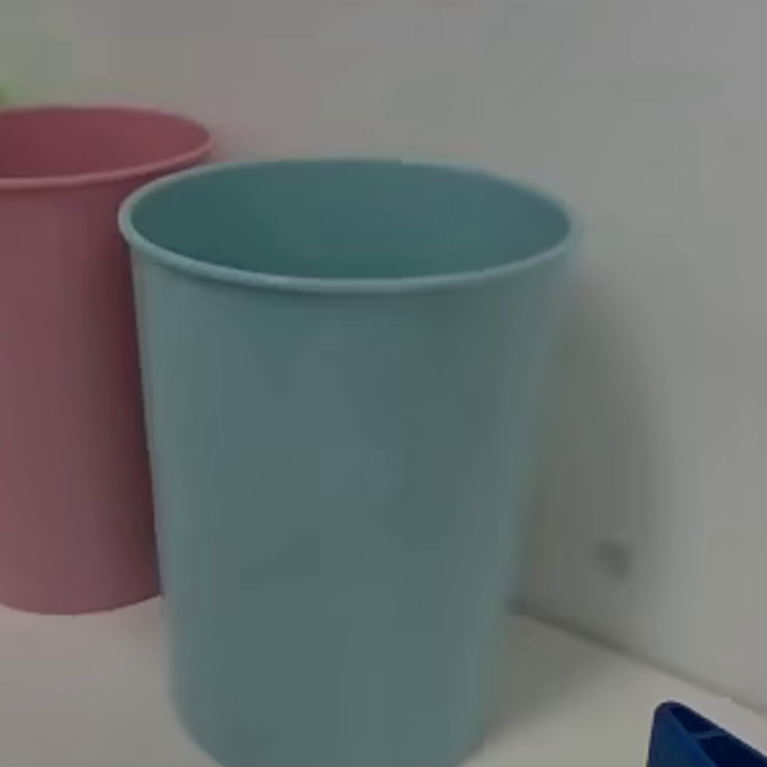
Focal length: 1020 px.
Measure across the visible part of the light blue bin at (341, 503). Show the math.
Physical size ≈ 14.2 cm
Edge pixels: (153, 480), (531, 480)
Size in the image = 531 - 153 = 378 px
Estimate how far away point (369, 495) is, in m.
0.34
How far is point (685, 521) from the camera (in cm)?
44.8
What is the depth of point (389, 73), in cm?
45.4
